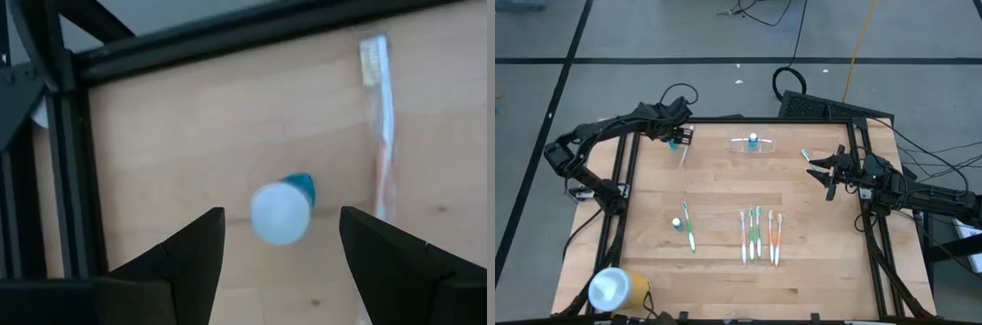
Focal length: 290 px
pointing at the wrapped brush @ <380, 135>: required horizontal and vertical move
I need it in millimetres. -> 67 millimeters to the right / 11 millimeters up.
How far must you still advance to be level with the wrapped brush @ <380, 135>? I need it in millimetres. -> 78 millimeters.
